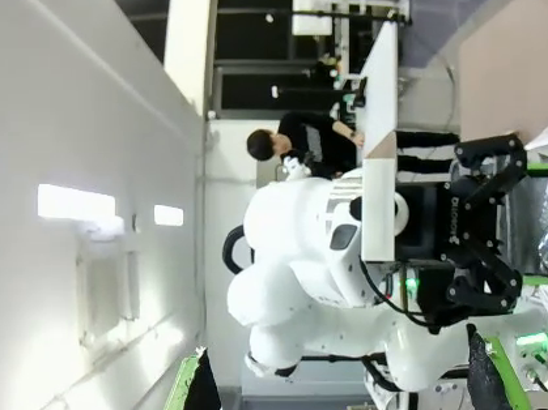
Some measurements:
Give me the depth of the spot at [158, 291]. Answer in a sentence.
It's 4.41 m away.

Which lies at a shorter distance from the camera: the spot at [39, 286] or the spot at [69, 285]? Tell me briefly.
The spot at [39, 286].

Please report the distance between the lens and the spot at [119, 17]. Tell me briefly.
3.35 m or so.

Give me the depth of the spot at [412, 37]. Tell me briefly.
Looks like 4.49 m.

